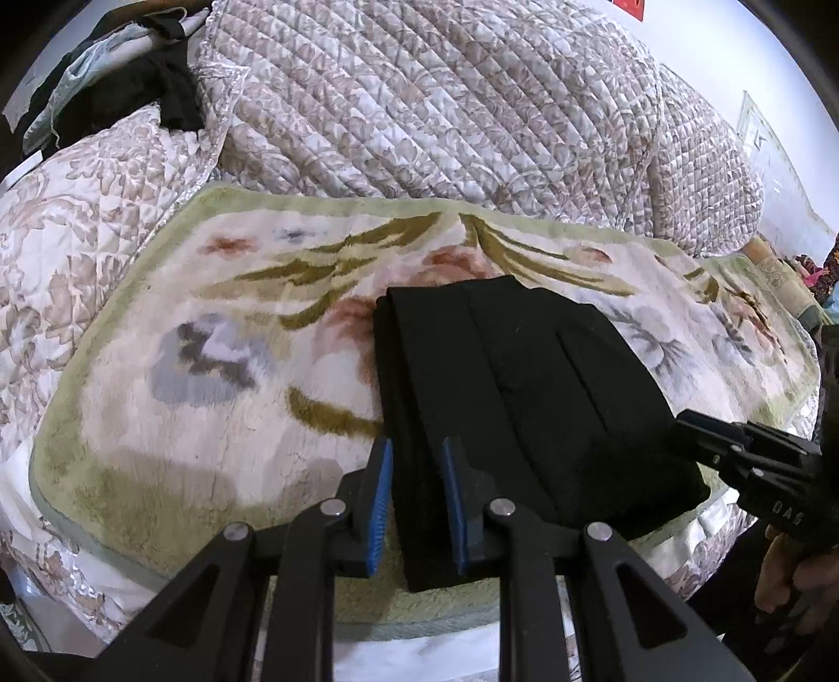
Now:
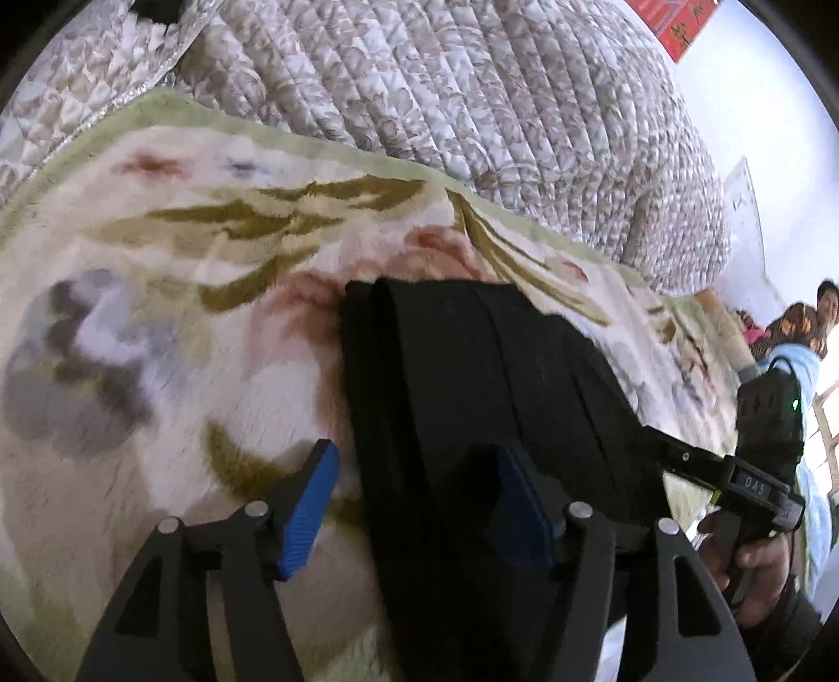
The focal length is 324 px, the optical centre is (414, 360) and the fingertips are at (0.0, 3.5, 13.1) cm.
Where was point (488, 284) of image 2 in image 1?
[486, 279]
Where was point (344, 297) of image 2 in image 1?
[375, 309]
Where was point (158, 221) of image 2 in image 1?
[243, 281]
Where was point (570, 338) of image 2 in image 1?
[555, 307]
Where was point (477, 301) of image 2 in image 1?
[462, 292]
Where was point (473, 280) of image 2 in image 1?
[475, 279]
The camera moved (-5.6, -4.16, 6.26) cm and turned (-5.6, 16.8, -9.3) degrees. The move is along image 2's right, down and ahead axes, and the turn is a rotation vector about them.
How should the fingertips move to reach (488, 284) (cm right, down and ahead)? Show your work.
Match in image 1: (486, 279)
Lens distortion: small
With the camera's turn undone = (486, 279) rotated by (5.6, -16.8, 9.3) degrees = (405, 252)
Parallax in x = 405 - 488 = -83 px
Pixels from centre = 405 - 414 = -9 px
Depth = (focal length * move right - pixels from centre * move ahead) / parallax = (324 * (-5.6) - (-9) * 6.26) / (-83) = (-1814.4 - (-56.34)) / (-83) = -1758.06 / (-83) = 21.2 cm
Right of the camera ~ 5.0 cm
Down from the camera ~ -5.2 cm
From the fingertips = (right, down, depth) - fingertips = (5.0, -5.2, 21.2) - (0.0, 3.5, 13.1) = (5.0, -8.7, 8.1) cm
Between the fingers? no
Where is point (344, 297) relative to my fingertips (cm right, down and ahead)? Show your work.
Match in image 1: (375, 309)
Lens distortion: small
With the camera's turn undone = (375, 309) rotated by (5.6, -16.8, 9.3) degrees = (283, 256)
Parallax in x = 283 - 344 = -61 px
Pixels from centre = 283 - 414 = -131 px
Depth = (focal length * move right - pixels from centre * move ahead) / parallax = (324 * (-5.6) - (-131) * 6.26) / (-61) = (-1814.4 - (-820.06)) / (-61) = -994.34 / (-61) = 16.3 cm
Right of the camera ~ -3.6 cm
Down from the camera ~ -3.3 cm
From the fingertips = (right, down, depth) - fingertips = (-3.6, -3.3, 16.3) - (0.0, 3.5, 13.1) = (-3.6, -6.8, 3.2) cm
Between the fingers? no
